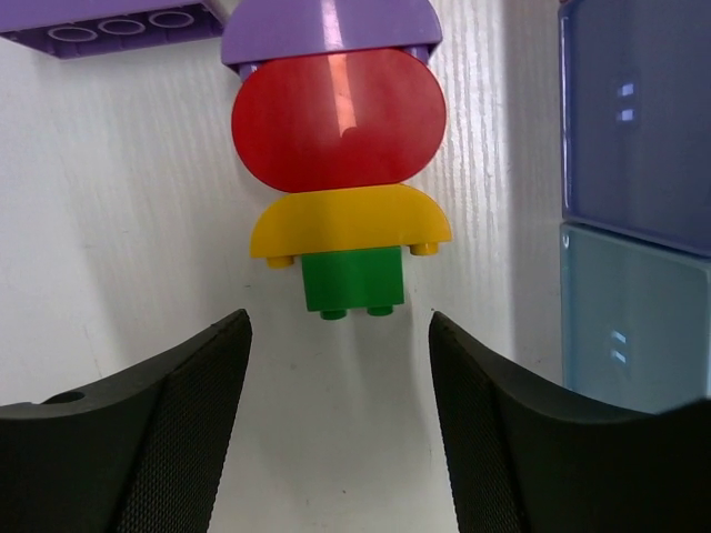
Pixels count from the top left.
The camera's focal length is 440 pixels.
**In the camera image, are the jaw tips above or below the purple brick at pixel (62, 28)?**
In the camera image, the jaw tips are below the purple brick at pixel (62, 28).

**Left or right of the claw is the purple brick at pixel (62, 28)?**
Left, that's it.

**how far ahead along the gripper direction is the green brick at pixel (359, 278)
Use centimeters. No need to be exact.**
Something like 1 cm.

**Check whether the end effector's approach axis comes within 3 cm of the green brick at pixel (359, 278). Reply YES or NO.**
YES

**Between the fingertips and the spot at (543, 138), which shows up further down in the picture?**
The fingertips are further down in the picture.

